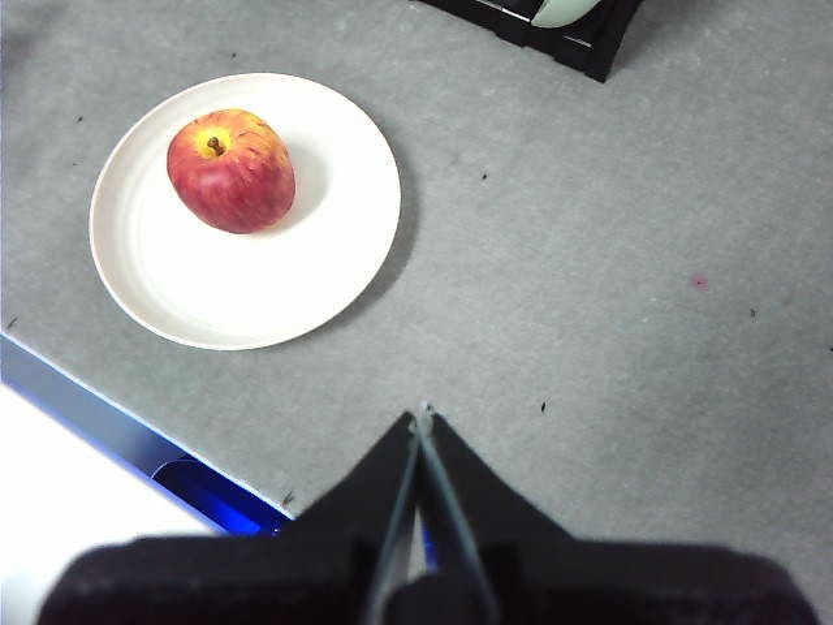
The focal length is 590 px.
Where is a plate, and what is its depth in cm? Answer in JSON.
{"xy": [201, 285], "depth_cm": 38.7}
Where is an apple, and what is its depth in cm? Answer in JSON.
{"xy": [229, 168], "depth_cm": 34.4}
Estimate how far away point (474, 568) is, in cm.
7.4
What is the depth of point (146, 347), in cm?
38.0
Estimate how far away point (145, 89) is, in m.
0.444
